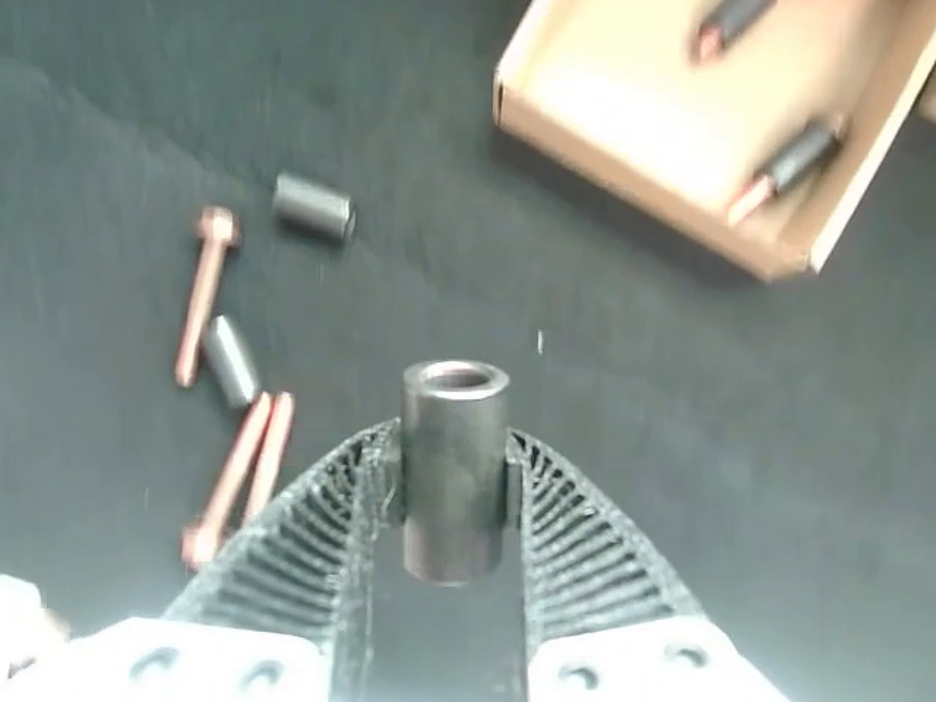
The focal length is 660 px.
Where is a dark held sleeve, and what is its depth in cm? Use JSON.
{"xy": [455, 468], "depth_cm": 11.9}
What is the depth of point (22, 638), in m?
0.287
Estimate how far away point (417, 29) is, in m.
0.314
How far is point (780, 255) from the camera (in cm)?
27.1
